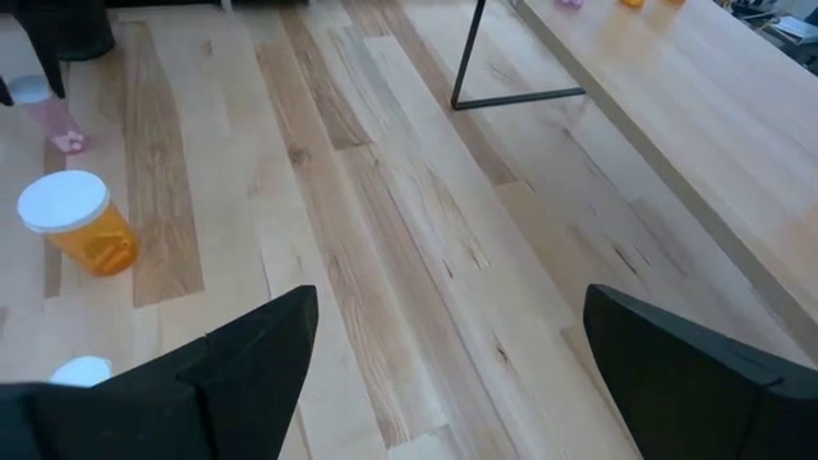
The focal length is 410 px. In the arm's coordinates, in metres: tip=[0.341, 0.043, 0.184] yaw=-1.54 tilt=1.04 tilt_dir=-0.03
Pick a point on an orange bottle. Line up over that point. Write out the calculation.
Orange bottle: pixel (67, 210)
Going straight down, the gripper lands at: (396, 452)
Offset right in the image: about -0.210 m
Offset up in the image: about 0.110 m
Image right, in the arm's axes = (cos(yaw), sin(yaw)) = (cos(-1.54), sin(-1.54)) = (0.031, -1.000)
Image up, in the arm's axes = (-sin(yaw), cos(yaw)) = (1.000, 0.031)
Move = offset right * image right + offset up * image up = -0.210 * (0.031, -1.000) + 0.110 * (1.000, 0.031) = (0.103, 0.213) m
New position = tip + move = (0.341, 0.043) + (0.103, 0.213) = (0.444, 0.256) m
Distance to move = sqrt(0.103^2 + 0.213^2) = 0.237 m
Lined up before the move (within 0.02 m)? 0.237 >= 0.02, so no
